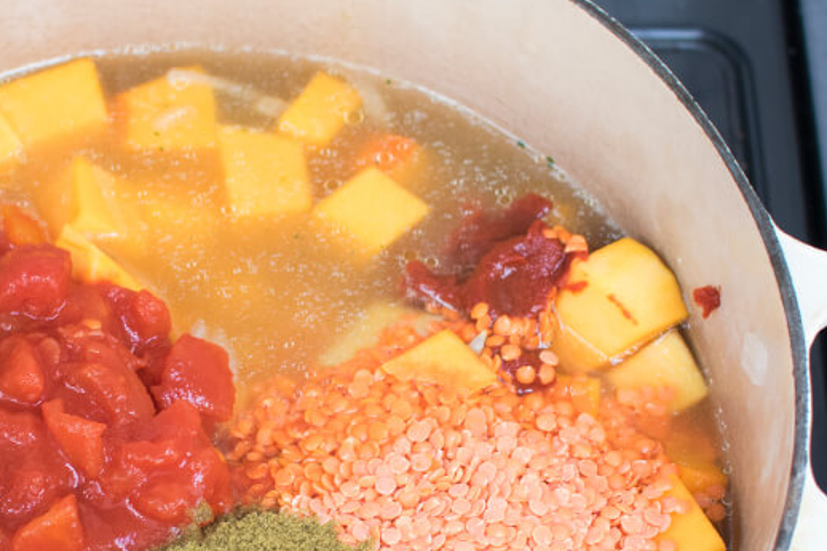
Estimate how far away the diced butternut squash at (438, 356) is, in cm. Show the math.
Opposite edges: (383, 363), (495, 383)
Real size ≈ 3.0 cm
Size in pixels = √((495 − 383)² + (383 − 363)²) = 114 px
Focal length ≈ 2890 px
Distance from the camera = focal length × real size / size in pixels = 2890 × 3.0 / 114 = 76.1 cm
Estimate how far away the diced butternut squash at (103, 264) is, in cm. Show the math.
Opposite edges: (66, 231), (139, 290)
Real size ≈ 2.5 cm
Size in pixels = √((139 − 66)² + (290 − 231)²) = 94 px
Distance from the camera = focal length × real size / size in pixels = 2890 × 2.5 / 94 = 76.9 cm
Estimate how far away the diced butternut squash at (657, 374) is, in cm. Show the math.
Opposite edges: (609, 384), (682, 336)
Real size ≈ 2.3 cm
Size in pixels = √((682 − 609)² + (384 − 336)²) = 87 px
Distance from the camera = focal length × real size / size in pixels = 2890 × 2.3 / 87 = 76.4 cm
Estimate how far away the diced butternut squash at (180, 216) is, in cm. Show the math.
Opposite edges: (136, 216), (221, 216)
Real size ≈ 2.3 cm
Size in pixels = 221 − 136 = 85 px
Distance from the camera = focal length × real size / size in pixels = 2890 × 2.3 / 85 = 78.2 cm
